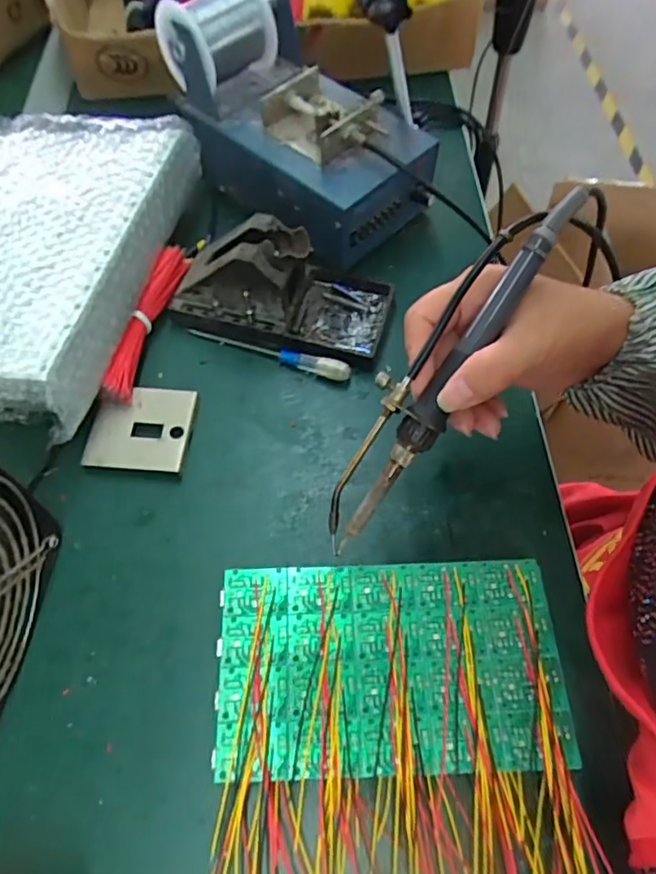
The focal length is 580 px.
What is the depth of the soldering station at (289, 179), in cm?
48.2
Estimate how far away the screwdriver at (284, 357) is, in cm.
42.6
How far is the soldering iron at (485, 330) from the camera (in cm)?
28.2
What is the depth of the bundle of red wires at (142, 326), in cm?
42.3
